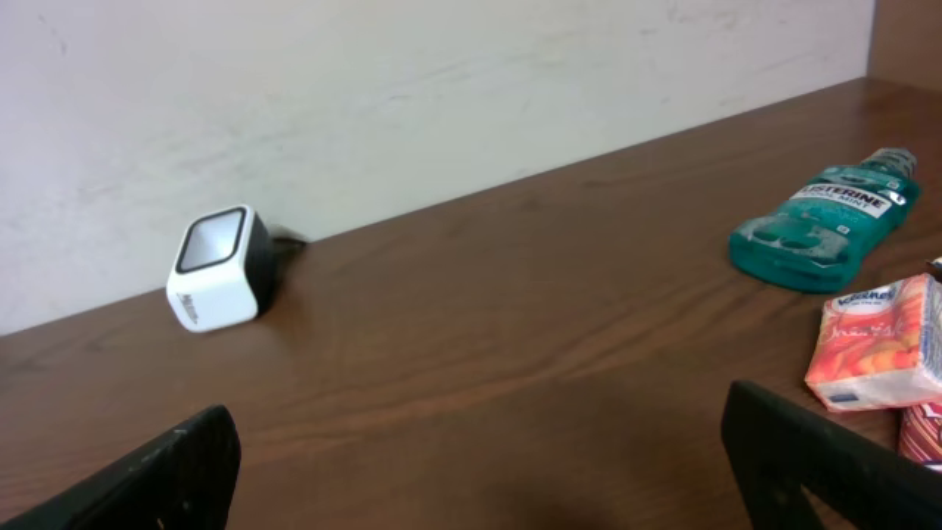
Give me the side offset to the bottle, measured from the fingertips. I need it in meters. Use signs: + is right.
+0.243

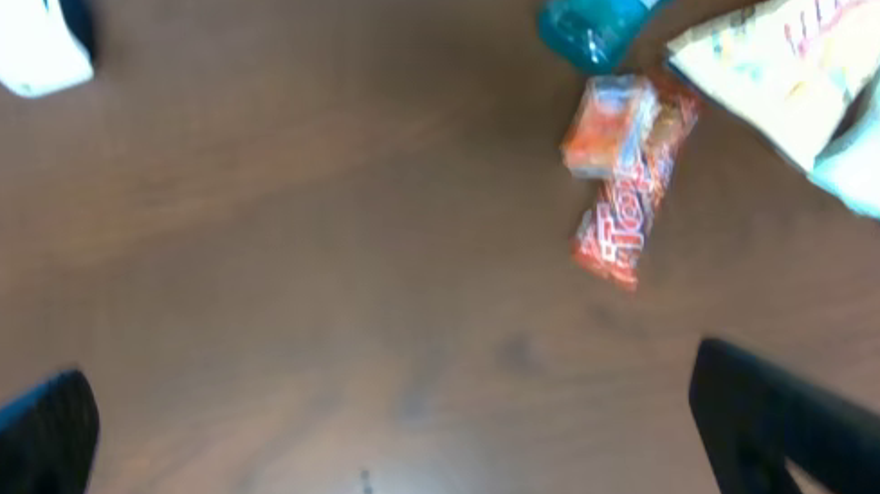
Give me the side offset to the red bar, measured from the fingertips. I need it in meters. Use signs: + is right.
+0.187

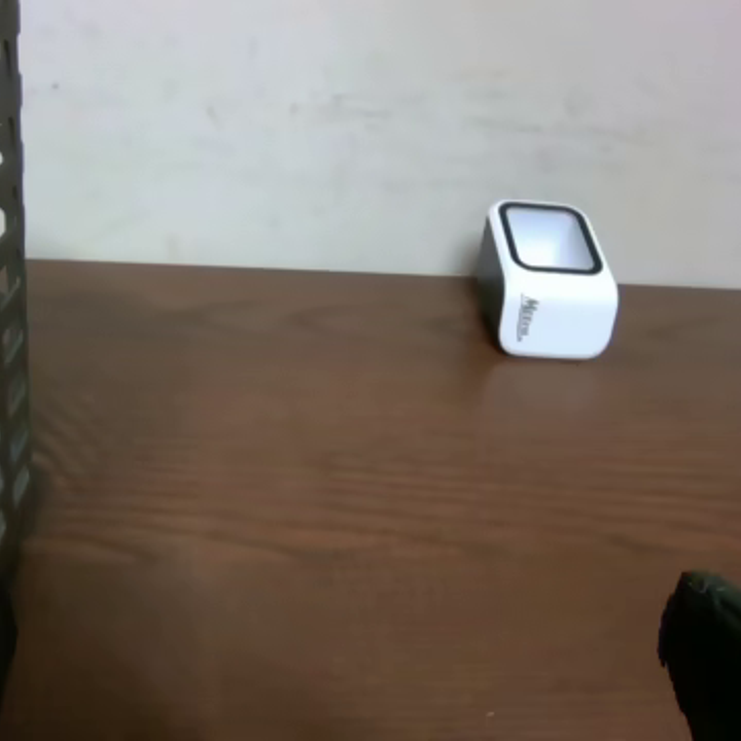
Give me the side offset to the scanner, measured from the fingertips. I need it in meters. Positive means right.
+0.160

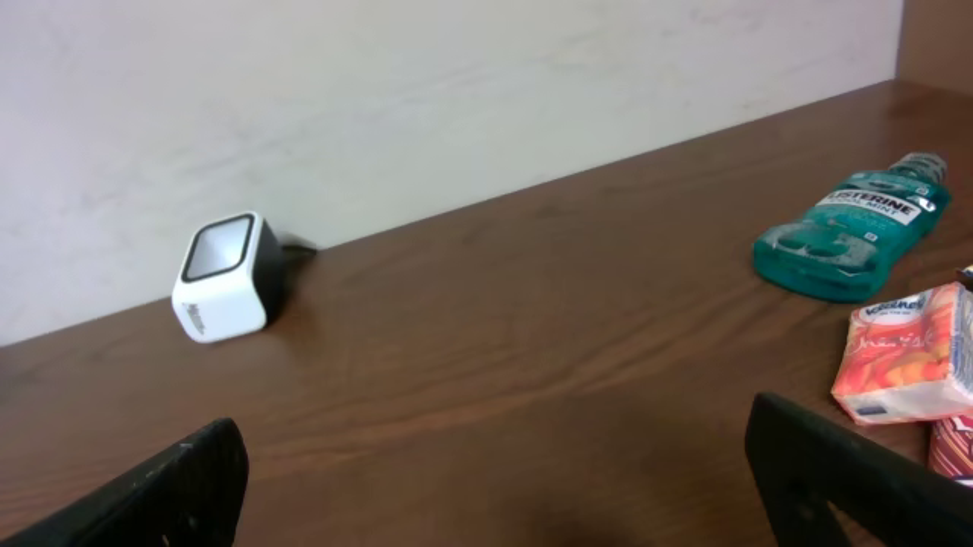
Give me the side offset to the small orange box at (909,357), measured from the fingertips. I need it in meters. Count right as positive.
+0.202

